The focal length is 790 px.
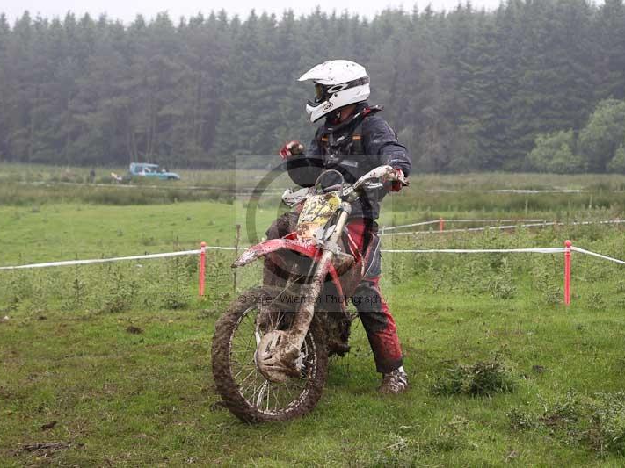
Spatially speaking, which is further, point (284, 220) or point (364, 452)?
point (284, 220)

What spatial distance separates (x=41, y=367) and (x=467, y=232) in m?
16.5

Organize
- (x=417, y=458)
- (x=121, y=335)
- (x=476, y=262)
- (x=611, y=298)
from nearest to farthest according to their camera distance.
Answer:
(x=417, y=458)
(x=121, y=335)
(x=611, y=298)
(x=476, y=262)

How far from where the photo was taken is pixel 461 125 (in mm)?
79287

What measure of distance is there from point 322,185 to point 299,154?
494 millimetres

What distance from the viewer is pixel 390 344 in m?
7.12

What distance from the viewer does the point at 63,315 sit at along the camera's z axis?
37.7 feet

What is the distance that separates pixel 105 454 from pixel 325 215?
2.48 meters

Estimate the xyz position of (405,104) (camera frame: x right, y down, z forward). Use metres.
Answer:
(9.04, -12.62, 76.86)

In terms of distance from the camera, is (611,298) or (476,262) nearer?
(611,298)

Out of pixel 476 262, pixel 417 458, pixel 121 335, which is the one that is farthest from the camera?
pixel 476 262

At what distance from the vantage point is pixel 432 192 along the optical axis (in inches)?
1506

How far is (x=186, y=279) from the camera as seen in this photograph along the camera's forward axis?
1518 cm

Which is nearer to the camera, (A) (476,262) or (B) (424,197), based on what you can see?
(A) (476,262)

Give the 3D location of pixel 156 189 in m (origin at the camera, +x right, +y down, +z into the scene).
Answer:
(-8.29, -2.39, 42.23)

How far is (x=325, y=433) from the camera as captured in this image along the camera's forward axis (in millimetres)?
6043

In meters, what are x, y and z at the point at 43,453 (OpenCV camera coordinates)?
(-1.90, 1.55, 5.60)

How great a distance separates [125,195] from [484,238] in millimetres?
23478

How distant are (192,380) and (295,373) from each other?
1.61 meters

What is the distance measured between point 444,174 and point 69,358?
2623 inches

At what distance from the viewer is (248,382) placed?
6.34 metres

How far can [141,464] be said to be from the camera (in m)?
5.45

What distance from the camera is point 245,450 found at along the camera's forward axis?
570cm
